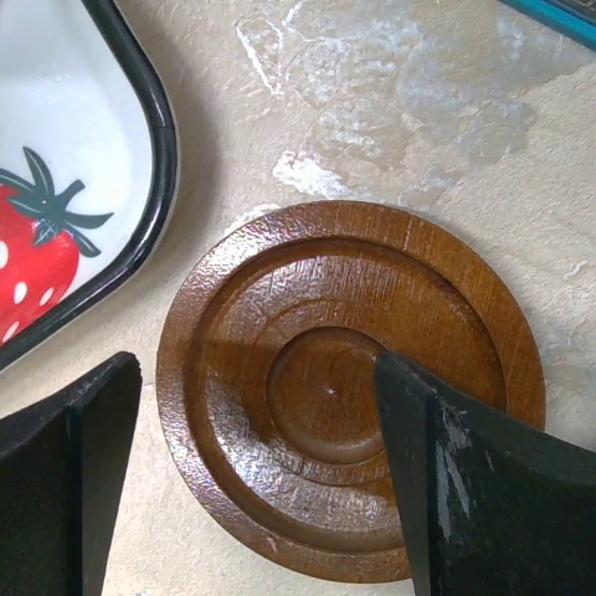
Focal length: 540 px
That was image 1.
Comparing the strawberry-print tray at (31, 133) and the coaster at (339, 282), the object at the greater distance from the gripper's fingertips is the strawberry-print tray.
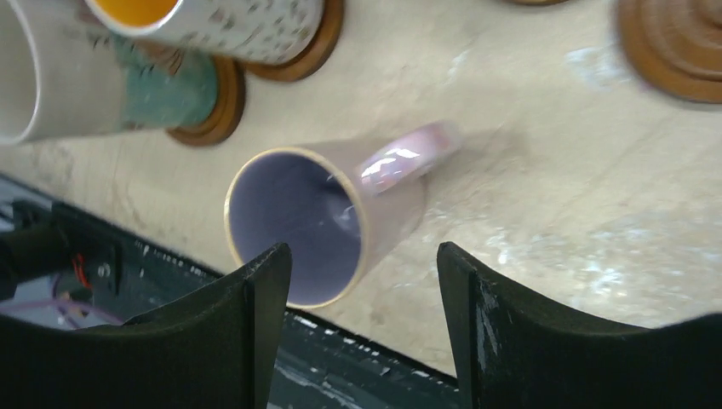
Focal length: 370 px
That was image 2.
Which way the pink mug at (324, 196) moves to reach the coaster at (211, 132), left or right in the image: left.
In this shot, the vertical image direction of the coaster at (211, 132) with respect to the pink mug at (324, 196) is up.
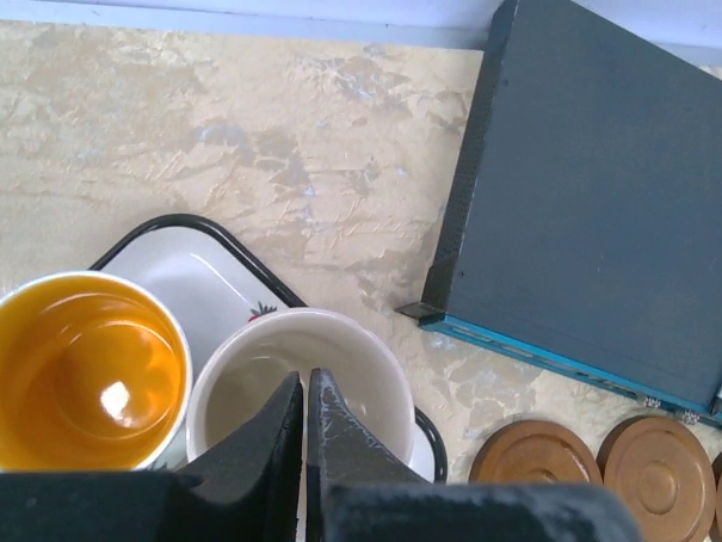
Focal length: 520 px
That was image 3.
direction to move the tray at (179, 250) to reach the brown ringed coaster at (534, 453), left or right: right
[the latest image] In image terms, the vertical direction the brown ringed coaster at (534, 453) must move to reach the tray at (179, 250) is up.
